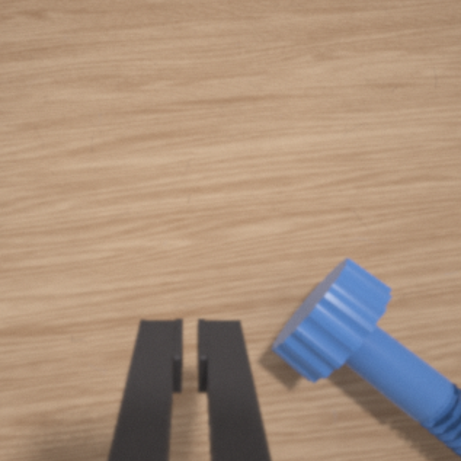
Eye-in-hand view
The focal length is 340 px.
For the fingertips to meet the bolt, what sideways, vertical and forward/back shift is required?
Travel 3.1 in to the right, 1.3 in down and 0.5 in forward.
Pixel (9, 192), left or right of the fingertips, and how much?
About 3.9 in to the left, I think.
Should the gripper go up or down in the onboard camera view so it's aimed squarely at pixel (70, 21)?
In the picture, up.
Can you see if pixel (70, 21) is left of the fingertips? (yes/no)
Yes
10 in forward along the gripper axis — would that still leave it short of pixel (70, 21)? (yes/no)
No
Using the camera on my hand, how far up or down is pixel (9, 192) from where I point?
You need 0.5 in up.
